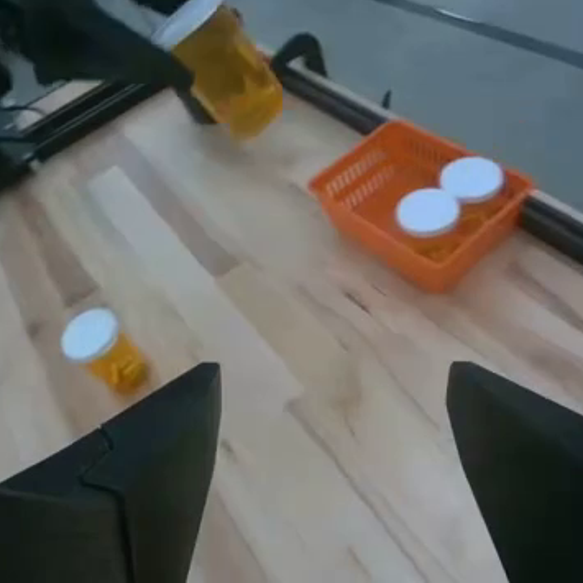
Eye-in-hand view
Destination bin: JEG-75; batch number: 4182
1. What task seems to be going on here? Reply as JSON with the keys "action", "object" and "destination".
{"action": "gathering", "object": "amber bottles with white lids", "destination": "orange basket"}
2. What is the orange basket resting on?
A wooden surface
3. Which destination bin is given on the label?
JEG-75
4. Say how far the tool tip is from the pill bottle seen at (225, 66). Round it. Write numbers in words.
twenty-two centimetres
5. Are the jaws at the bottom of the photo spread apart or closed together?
Spread apart
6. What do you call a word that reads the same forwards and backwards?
A palindrome
